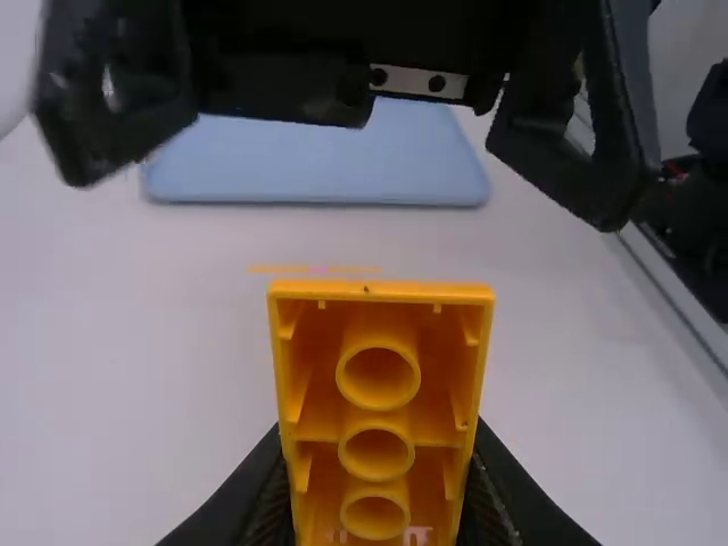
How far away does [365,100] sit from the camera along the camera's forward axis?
0.452ft

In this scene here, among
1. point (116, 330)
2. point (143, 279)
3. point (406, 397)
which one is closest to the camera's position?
point (406, 397)

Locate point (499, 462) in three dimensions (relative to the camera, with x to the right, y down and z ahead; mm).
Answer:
(20, 29, 69)

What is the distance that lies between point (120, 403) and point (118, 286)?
115 millimetres

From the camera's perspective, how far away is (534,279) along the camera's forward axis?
1.385ft

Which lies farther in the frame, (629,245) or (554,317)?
(629,245)

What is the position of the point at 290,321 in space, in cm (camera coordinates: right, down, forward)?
(-1.2, 0.7, 6.6)

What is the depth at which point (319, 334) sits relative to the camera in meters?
0.07

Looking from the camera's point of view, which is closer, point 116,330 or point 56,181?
point 116,330

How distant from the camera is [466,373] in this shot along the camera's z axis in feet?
0.23

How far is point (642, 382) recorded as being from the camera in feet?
1.13

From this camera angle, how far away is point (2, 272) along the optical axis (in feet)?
1.20

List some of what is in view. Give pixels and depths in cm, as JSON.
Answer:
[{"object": "yellow block", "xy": [381, 393], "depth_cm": 7.1}]

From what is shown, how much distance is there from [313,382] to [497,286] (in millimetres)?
356

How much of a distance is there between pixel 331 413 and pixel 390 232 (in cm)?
38.5

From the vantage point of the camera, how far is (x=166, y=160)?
495 mm

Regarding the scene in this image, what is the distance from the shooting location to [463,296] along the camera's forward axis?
0.06 m

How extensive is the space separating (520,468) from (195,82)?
0.12 meters
